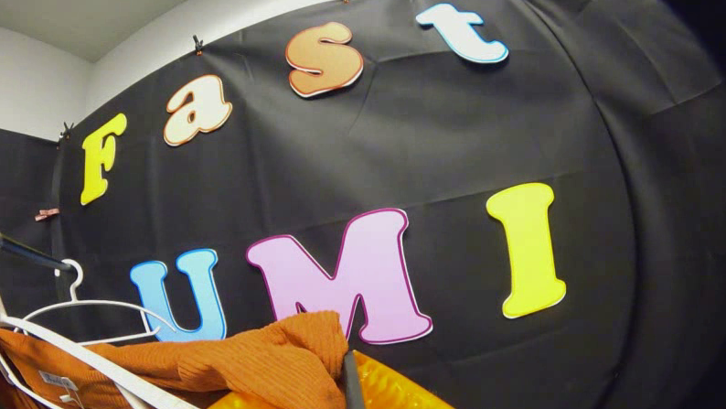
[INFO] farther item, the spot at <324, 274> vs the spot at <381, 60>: The spot at <381, 60>
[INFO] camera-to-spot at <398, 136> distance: 611 millimeters
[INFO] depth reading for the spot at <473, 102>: 606 millimeters
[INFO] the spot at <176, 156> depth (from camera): 669 millimeters
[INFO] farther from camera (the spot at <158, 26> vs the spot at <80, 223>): The spot at <158, 26>
